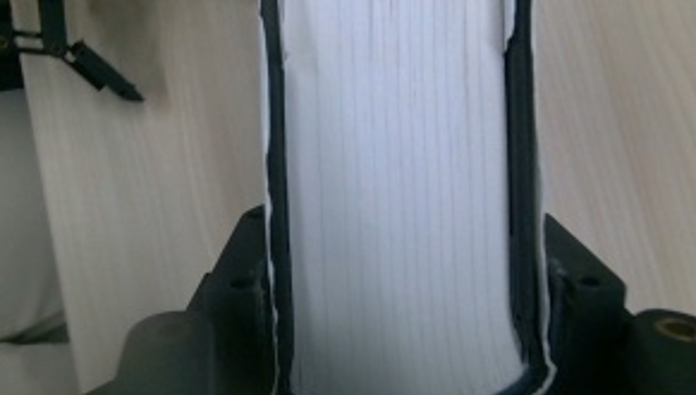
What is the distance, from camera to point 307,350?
0.277 feet

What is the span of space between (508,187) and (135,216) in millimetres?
248

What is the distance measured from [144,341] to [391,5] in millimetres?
61

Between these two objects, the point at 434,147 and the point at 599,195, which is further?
the point at 599,195

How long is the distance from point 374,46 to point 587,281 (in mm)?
48

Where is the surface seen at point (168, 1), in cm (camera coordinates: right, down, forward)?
(-10.4, -11.4, 30.2)

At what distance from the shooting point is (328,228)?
0.084 meters

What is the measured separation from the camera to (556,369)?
0.078 meters

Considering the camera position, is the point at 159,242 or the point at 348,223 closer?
the point at 348,223

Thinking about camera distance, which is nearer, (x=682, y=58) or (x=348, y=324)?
(x=348, y=324)

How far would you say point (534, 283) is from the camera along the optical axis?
0.267ft

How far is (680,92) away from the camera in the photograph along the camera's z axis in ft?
0.956

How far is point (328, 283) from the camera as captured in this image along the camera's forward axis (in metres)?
0.084

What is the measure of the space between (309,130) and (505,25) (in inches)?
1.37

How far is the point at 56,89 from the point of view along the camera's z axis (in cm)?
29.5

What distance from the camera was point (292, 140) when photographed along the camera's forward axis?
8.4 cm

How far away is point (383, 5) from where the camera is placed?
3.23 inches

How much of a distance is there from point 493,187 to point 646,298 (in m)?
0.244

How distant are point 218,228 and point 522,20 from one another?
0.752 ft

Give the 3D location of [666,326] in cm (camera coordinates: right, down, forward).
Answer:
(4.3, 1.7, 6.9)

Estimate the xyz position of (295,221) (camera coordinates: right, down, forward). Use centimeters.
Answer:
(-0.9, 0.4, 8.4)
